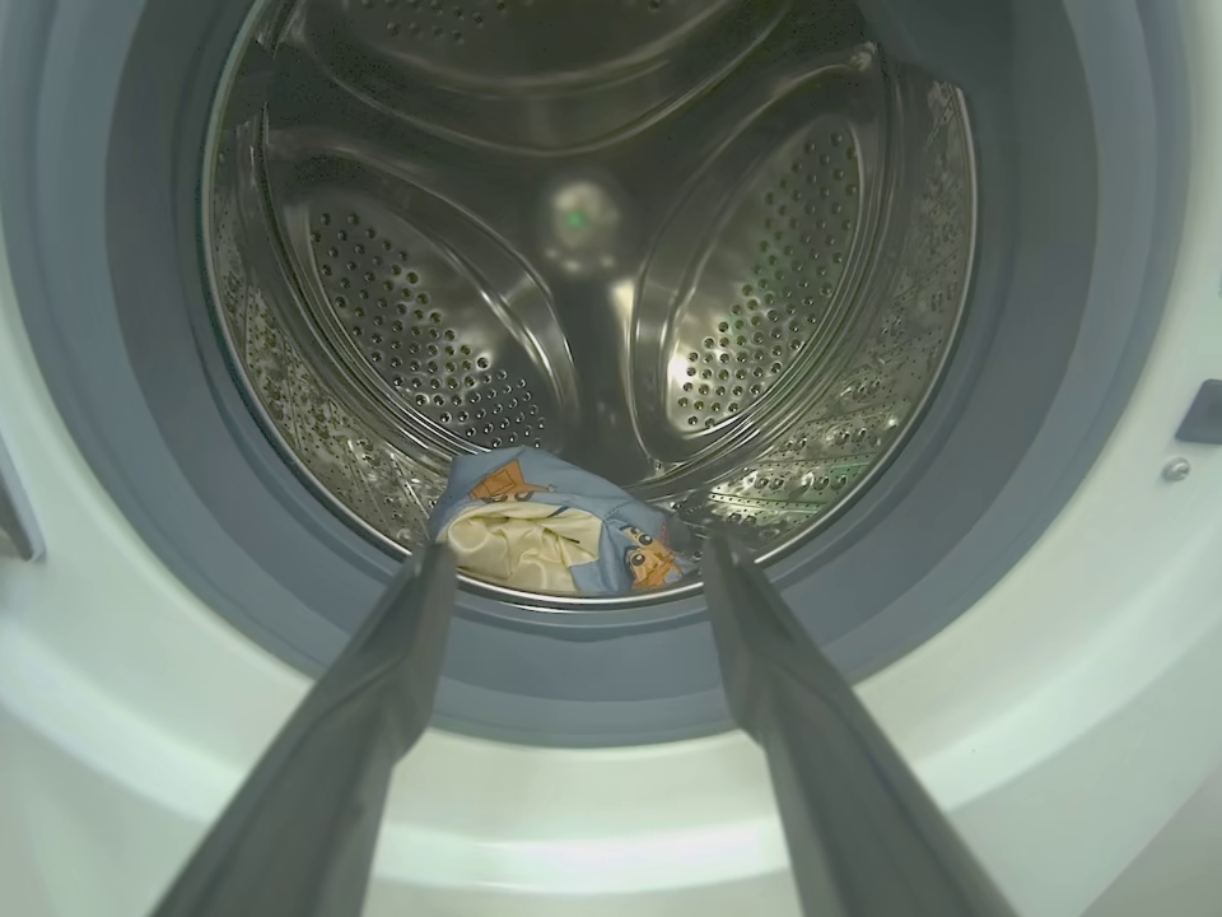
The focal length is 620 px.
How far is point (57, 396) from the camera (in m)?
0.175
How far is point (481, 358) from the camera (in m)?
0.534
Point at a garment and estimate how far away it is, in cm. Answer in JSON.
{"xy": [547, 530], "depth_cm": 38.8}
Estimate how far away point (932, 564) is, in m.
0.229
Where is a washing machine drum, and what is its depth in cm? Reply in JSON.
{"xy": [672, 240], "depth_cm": 49.6}
